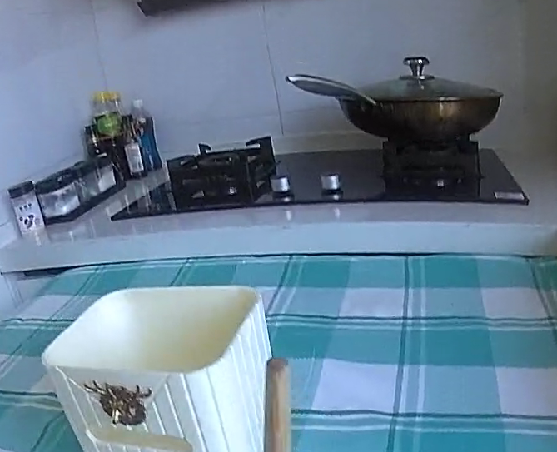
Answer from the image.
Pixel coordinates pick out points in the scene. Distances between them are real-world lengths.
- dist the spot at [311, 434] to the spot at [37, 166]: 96.3 centimetres
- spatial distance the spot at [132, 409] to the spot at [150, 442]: 3.7 centimetres
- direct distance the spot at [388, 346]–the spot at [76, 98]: 107.8 centimetres
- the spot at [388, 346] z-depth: 53.5 centimetres
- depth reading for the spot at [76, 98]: 125.4 centimetres
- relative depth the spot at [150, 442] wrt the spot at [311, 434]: -6.3 centimetres
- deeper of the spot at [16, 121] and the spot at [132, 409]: The spot at [16, 121]
